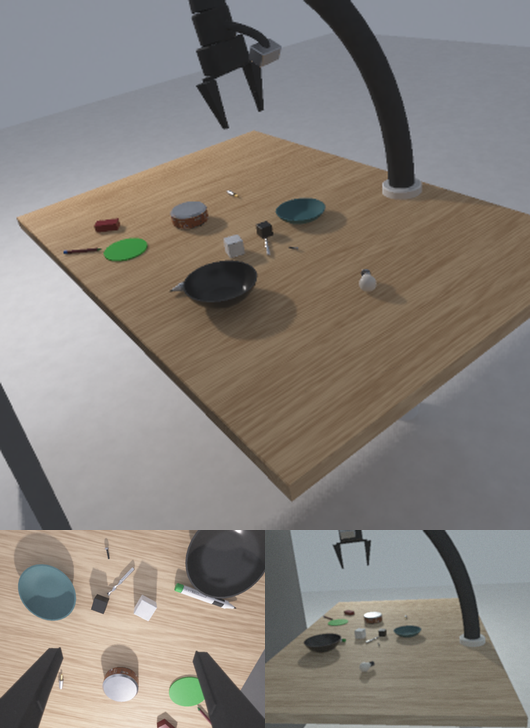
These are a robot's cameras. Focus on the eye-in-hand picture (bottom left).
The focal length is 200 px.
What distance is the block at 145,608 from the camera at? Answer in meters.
Roughly 0.380m

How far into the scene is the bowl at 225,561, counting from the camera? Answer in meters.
Roughly 0.364m

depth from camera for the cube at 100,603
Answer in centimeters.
Roughly 38.8cm

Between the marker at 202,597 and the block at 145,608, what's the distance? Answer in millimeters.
Roughly 110mm

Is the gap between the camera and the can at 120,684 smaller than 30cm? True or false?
False

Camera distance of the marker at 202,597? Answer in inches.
Roughly 15.1in

